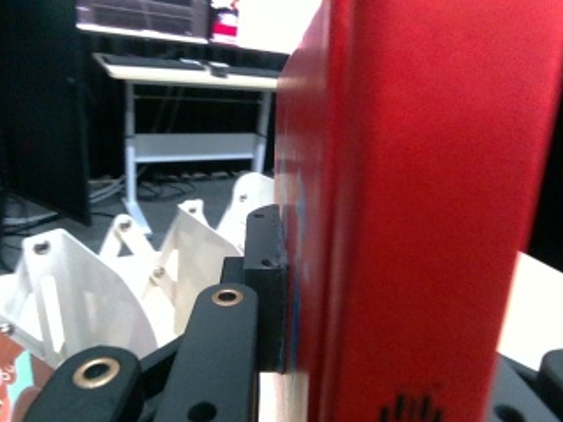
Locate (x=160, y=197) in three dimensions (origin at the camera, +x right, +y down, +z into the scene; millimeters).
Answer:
(-707, -77, 2212)

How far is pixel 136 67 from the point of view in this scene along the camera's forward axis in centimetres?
160.7

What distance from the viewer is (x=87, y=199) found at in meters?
1.577

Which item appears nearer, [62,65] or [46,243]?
[46,243]

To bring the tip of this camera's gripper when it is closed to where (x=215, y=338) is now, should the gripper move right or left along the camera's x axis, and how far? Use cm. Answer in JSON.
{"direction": "left", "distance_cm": 1.7}

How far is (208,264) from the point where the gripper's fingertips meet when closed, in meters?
0.176

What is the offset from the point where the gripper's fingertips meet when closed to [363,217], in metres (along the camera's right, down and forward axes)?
(0.004, -0.007, -0.071)

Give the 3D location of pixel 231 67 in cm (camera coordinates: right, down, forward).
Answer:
(-27.1, -77.1, 204.2)

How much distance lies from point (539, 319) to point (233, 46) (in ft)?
6.375

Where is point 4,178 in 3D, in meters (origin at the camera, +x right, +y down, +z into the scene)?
(-1.202, -0.141, 1.600)

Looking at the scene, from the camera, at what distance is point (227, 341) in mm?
67

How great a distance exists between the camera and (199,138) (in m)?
2.211

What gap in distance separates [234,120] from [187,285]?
7.029ft

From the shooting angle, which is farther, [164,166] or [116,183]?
[164,166]

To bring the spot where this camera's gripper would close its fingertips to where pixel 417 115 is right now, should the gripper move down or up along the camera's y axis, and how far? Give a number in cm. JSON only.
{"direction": "up", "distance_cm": 1.8}

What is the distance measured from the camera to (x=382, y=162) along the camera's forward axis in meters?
0.042

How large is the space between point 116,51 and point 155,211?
32.12 inches

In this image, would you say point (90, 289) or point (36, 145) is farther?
point (36, 145)

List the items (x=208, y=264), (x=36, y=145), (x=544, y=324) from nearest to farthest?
(x=208, y=264) < (x=544, y=324) < (x=36, y=145)

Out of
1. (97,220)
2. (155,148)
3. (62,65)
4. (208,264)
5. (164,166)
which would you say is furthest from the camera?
(164,166)

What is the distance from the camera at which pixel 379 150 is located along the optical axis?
4.1 centimetres

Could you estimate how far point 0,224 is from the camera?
1.375 meters

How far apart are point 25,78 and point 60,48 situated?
22.9cm

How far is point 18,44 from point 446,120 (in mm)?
1842

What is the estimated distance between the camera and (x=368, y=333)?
4.7 cm

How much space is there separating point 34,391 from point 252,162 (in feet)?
7.330

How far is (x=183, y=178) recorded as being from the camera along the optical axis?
8.198ft
